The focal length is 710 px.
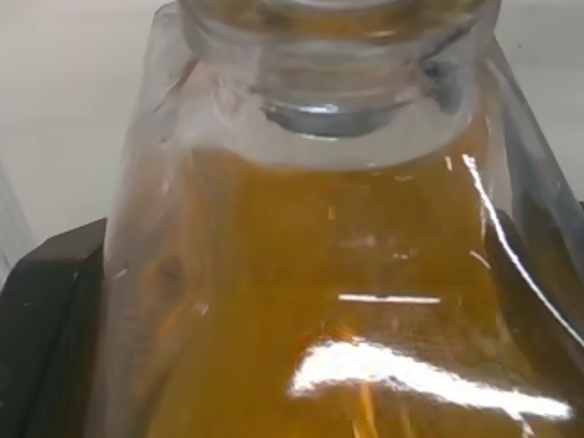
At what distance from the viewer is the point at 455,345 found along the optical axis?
6.8 centimetres

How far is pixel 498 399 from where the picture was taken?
0.065 metres

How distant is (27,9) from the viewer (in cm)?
33.9

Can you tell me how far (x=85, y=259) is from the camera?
0.074 m

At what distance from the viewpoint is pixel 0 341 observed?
6.5 centimetres
